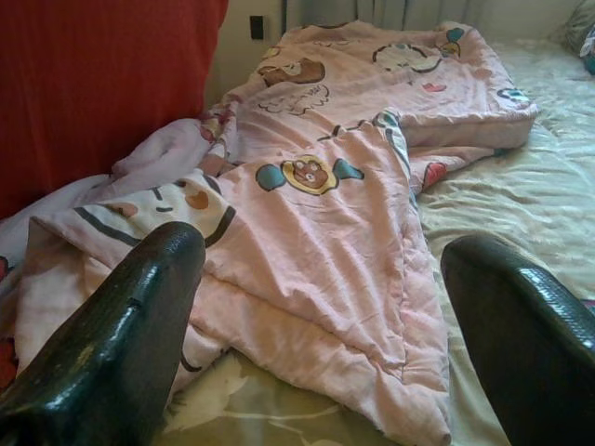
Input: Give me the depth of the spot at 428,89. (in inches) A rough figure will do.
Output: 32 inches
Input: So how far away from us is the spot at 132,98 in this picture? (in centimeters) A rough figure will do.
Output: 50 centimeters
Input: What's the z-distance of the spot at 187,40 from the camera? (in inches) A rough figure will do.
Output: 22 inches
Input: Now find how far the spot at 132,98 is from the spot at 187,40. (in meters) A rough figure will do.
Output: 0.13 meters
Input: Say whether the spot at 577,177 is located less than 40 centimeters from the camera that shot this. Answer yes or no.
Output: No
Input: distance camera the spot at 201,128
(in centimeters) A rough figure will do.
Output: 63 centimeters
